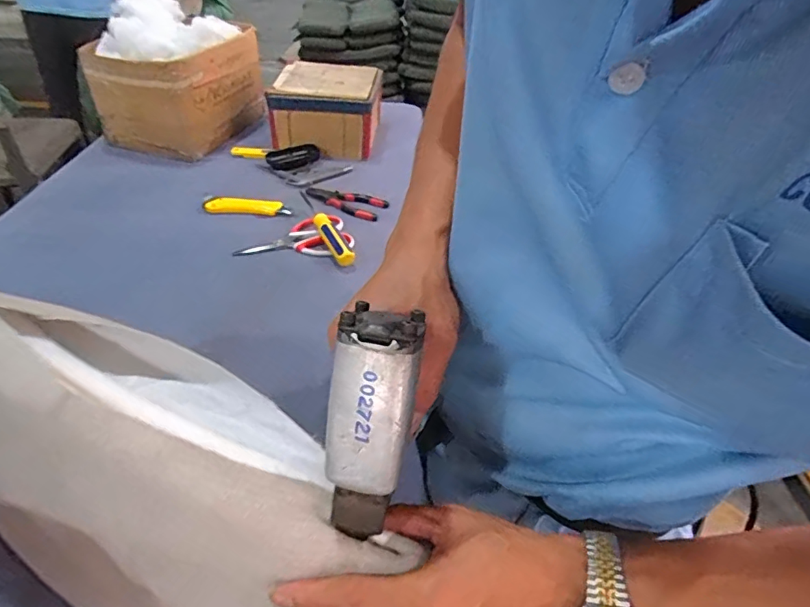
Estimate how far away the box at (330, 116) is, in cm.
109.5
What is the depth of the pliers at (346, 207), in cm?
91.9
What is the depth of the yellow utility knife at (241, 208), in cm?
89.6
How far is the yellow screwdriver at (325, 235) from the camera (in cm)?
82.3
